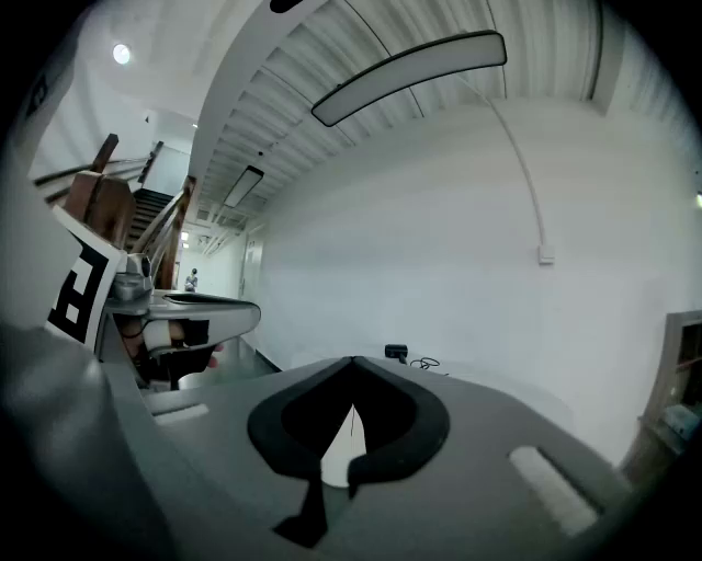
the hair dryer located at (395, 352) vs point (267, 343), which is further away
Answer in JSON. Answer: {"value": "point (267, 343)"}
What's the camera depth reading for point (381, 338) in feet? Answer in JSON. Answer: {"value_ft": 3.4}
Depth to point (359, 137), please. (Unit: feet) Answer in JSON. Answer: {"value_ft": 4.6}
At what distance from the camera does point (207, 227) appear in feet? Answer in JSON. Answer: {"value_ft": 11.4}
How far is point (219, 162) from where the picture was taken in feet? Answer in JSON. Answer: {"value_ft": 5.5}
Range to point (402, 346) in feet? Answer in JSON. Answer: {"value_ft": 2.8}
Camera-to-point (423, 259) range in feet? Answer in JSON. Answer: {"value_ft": 3.1}
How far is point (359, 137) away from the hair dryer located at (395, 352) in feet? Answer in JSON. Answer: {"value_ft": 6.3}
